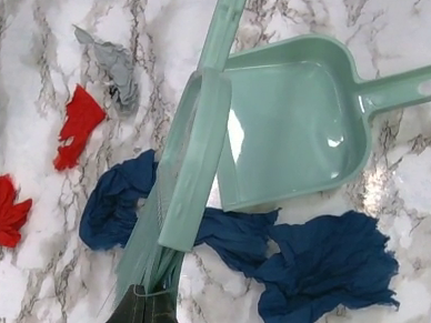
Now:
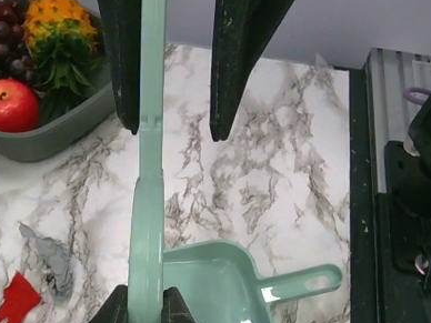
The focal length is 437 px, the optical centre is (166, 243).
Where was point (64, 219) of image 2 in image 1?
[125, 19]
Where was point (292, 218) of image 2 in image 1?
[411, 0]
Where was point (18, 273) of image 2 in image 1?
[79, 87]
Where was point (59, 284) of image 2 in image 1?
[123, 97]
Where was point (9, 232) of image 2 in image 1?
[65, 39]
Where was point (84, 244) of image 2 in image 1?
[149, 50]
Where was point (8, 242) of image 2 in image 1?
[65, 51]
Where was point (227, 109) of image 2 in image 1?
moved
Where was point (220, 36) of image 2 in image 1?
moved
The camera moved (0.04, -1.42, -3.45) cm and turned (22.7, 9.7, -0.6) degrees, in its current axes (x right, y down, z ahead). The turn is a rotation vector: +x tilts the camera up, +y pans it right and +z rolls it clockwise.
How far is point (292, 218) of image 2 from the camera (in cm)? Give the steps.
Same point in image 1: (411, 0)
Lens distortion: too large to triangulate
Depth ≈ 51.1 cm
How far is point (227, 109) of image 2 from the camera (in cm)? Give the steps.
Same point in image 1: it moved, so can't triangulate
Depth ≈ 14.6 cm
